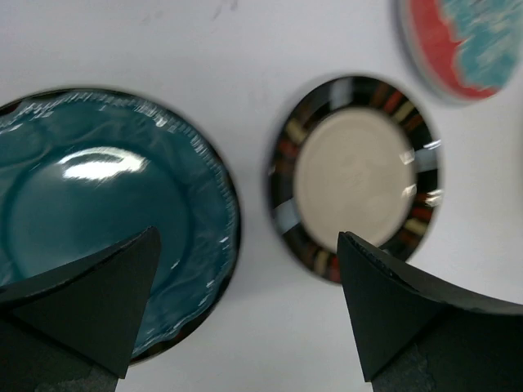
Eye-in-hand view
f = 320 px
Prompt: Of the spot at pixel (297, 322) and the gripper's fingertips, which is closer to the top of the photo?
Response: The gripper's fingertips.

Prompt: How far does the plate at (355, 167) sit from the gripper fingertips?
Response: 234 mm.

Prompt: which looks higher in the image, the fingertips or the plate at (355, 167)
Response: The plate at (355, 167).

